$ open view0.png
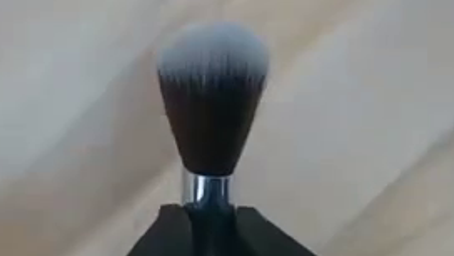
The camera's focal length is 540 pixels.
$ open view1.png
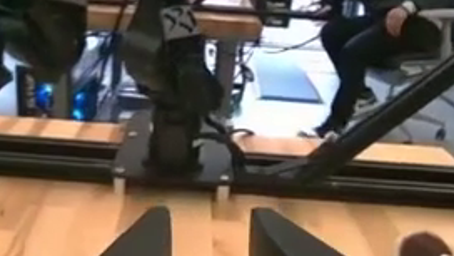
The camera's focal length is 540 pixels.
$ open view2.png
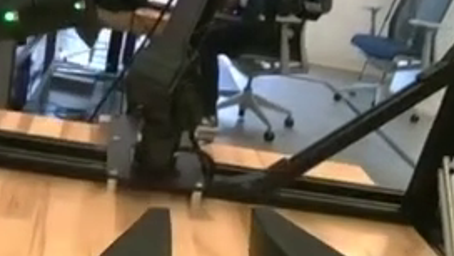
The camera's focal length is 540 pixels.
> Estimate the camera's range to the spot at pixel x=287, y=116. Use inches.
138.0 inches
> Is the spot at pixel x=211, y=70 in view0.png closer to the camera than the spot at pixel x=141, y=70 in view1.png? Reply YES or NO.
YES
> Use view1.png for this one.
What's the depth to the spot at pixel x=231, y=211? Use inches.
21.1 inches
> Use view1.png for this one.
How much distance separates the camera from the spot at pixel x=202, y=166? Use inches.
22.6 inches
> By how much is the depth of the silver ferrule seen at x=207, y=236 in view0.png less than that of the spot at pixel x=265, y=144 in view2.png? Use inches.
114.0 inches
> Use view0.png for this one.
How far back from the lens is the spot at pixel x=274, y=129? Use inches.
6.2 inches
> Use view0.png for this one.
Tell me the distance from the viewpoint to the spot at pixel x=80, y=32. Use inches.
6.1 inches
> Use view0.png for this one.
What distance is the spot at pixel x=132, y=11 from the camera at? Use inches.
6.2 inches
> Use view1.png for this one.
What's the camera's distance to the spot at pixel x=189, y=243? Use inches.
18.6 inches
